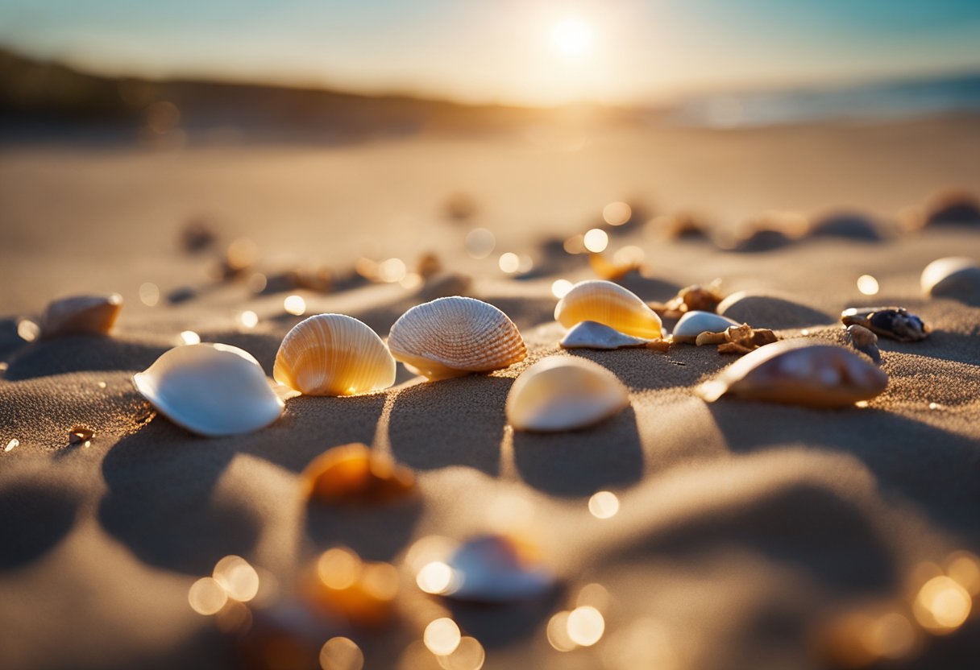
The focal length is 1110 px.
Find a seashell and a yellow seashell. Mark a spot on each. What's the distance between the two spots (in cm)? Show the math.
Seashell: at (798, 375), depth ~ 28.4 cm
Yellow seashell: at (456, 338), depth ~ 32.9 cm
Gap in the image plane ~ 9.0 cm
Depth gap = 32.9 - 28.4 = 4.5 cm
Straight-line distance = sqrt(gap in the image plane**2 + depth gap**2) = sqrt(9.0**2 + 4.5**2) = 10.1 cm
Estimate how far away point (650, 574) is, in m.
0.240
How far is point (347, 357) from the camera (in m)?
0.327
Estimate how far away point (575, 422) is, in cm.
28.8
